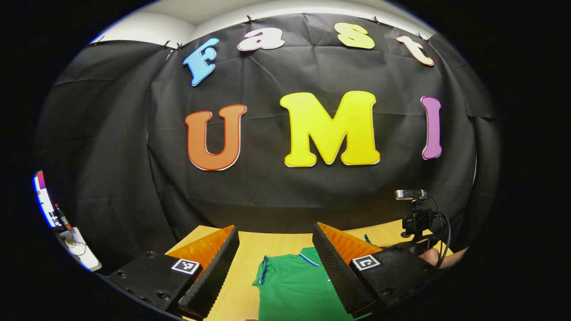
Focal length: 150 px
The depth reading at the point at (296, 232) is 496 millimetres.
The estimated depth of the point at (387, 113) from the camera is 379 millimetres.
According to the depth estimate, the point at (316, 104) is 405 millimetres from the camera.
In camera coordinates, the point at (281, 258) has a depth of 346 millimetres.
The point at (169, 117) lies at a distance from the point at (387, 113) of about 879 millimetres.
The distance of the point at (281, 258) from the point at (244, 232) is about 216 millimetres.
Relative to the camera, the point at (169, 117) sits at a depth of 451 millimetres.
